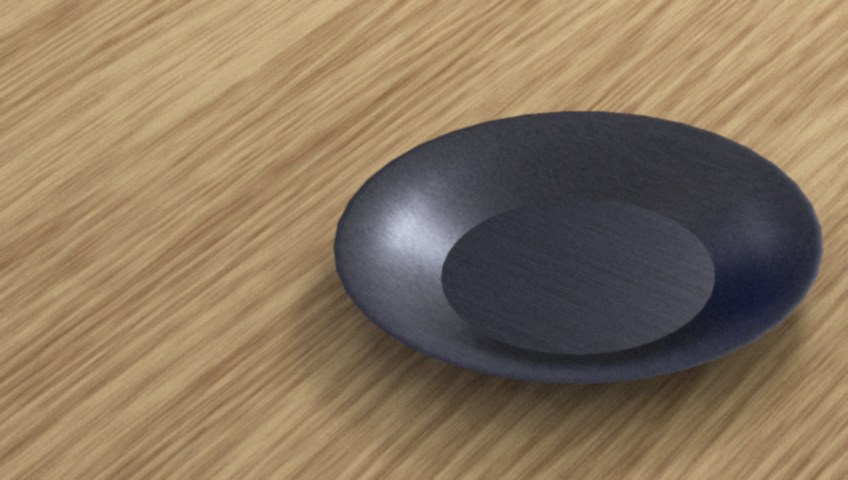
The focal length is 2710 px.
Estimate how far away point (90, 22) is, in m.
1.149
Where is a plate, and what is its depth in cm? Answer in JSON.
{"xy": [578, 247], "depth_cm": 98.5}
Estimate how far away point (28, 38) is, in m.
1.139
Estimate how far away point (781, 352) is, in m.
0.934
